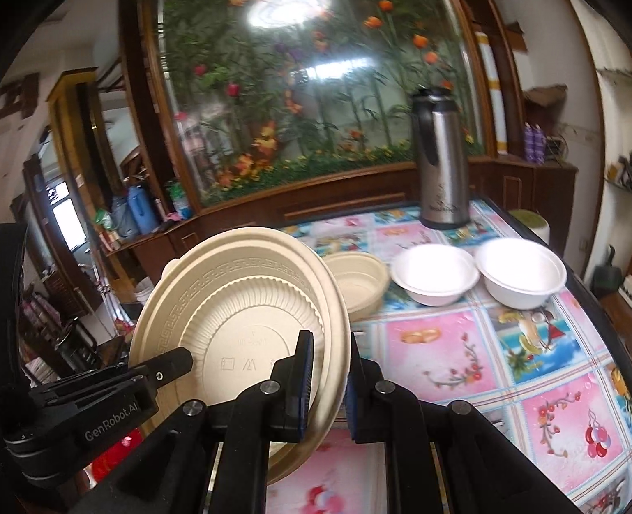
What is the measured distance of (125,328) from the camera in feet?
6.073

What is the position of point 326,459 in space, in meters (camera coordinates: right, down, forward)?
(0.008, 0.194, 0.186)

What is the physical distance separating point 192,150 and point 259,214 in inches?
24.67

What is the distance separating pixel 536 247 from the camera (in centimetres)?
29.0

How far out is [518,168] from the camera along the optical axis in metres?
0.983

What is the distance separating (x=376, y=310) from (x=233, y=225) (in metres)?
1.317

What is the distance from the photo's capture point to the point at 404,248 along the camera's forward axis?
0.483 metres

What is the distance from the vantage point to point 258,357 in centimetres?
14.9

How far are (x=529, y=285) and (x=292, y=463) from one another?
409 mm

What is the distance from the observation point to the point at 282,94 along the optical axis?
3.764 feet

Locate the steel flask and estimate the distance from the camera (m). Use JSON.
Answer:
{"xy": [441, 163], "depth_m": 0.436}

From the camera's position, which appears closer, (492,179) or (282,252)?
(282,252)

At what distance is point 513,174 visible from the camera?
3.348 feet

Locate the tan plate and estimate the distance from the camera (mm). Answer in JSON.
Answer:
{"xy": [243, 332], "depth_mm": 163}

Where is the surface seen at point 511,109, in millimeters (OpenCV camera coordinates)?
(1129, -897, 954)

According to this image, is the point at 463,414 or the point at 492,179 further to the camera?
the point at 492,179

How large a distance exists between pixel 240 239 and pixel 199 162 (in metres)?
1.543

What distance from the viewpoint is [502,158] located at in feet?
3.552

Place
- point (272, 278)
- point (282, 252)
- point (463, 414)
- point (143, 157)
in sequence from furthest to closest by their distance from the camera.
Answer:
point (143, 157)
point (272, 278)
point (282, 252)
point (463, 414)
